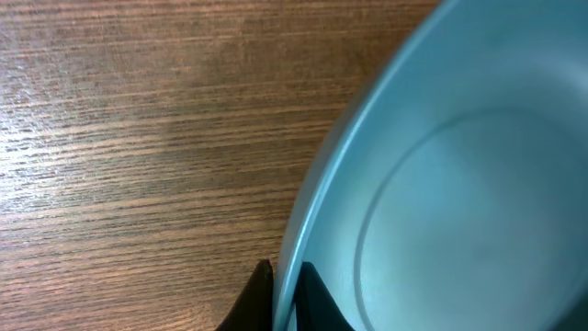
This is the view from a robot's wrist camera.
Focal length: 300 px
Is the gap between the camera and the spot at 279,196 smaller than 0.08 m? No.
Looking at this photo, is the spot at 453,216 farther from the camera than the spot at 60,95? Yes.
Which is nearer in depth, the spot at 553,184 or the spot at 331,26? The spot at 331,26.
